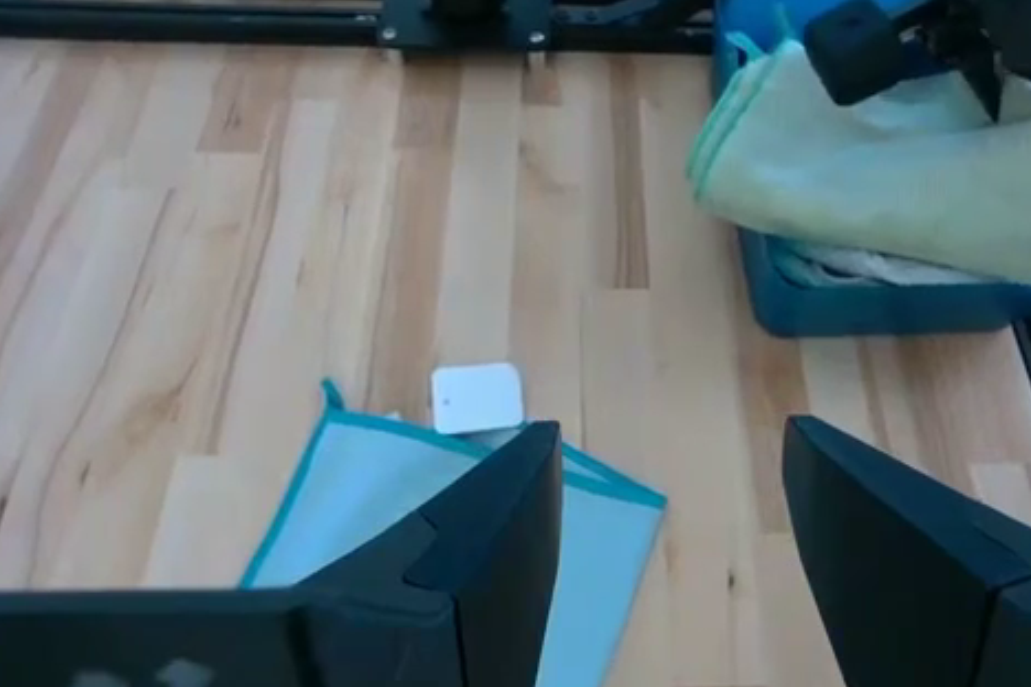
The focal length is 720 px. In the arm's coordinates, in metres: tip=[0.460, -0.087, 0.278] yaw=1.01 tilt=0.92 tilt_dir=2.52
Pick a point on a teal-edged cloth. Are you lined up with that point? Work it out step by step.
Teal-edged cloth: at (380, 463)
Going straight down, the gripper lands at: (588, 676)
Offset right in the image ≈ -0.114 m
Offset up in the image ≈ 0.103 m
Image right, in the arm's axes = (cos(yaw), sin(yaw)) = (cos(1.01), sin(1.01)) = (0.532, 0.847)
Image up, in the arm's axes = (-sin(yaw), cos(yaw)) = (-0.847, 0.532)
Move = offset right × image right + offset up × image up = -0.114 × (0.532, 0.847) + 0.103 × (-0.847, 0.532) = (-0.148, -0.042) m
New position = tip + move = (0.460, -0.087) + (-0.148, -0.042) = (0.312, -0.129) m
Distance to move = √((-0.148)² + (-0.042)²) = 0.154 m
Lined up (within 0.02 m)? 0.154 ≥ 0.02, so no
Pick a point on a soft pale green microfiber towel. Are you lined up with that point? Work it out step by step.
Soft pale green microfiber towel: at (893, 175)
Going straight down, the gripper lands at: (588, 676)
Offset right in the image ≈ 0.156 m
Offset up in the image ≈ 0.230 m
Image right, in the arm's axes = (cos(yaw), sin(yaw)) = (cos(1.01), sin(1.01)) = (0.532, 0.847)
Image up, in the arm's axes = (-sin(yaw), cos(yaw)) = (-0.847, 0.532)
Move = offset right × image right + offset up × image up = 0.156 × (0.532, 0.847) + 0.230 × (-0.847, 0.532) = (-0.112, 0.254) m
New position = tip + move = (0.460, -0.087) + (-0.112, 0.254) = (0.348, 0.167) m
Distance to move = √((-0.112)² + 0.254²) = 0.278 m
Lined up (within 0.02 m)? 0.278 ≥ 0.02, so no
